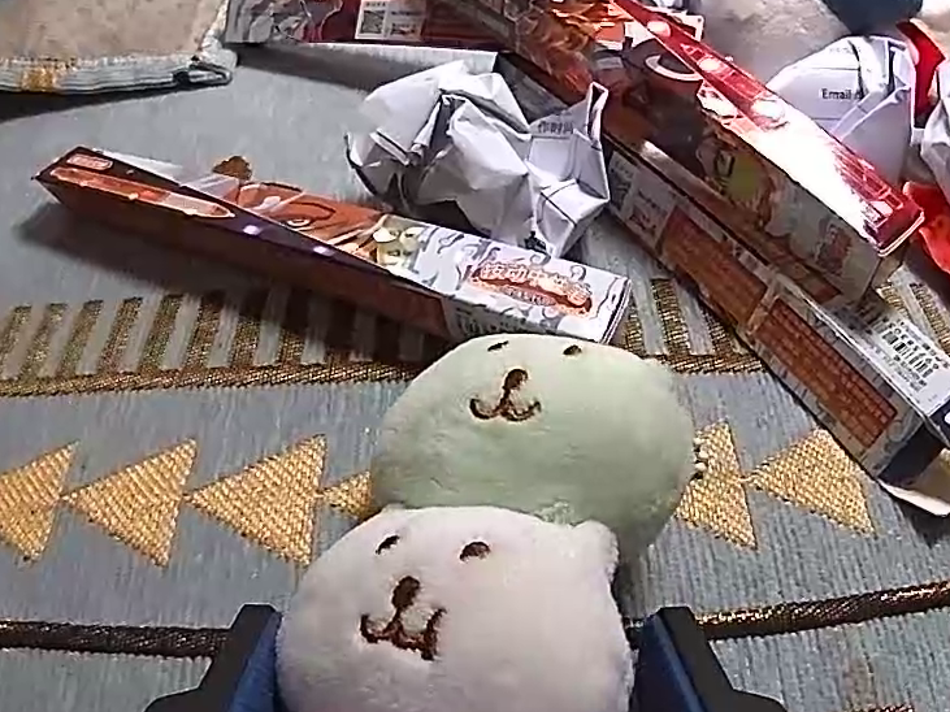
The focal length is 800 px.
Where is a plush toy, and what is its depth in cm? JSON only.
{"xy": [558, 428], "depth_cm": 11.7}
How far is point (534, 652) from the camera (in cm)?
9.2
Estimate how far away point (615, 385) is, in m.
0.119
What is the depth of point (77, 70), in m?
0.241
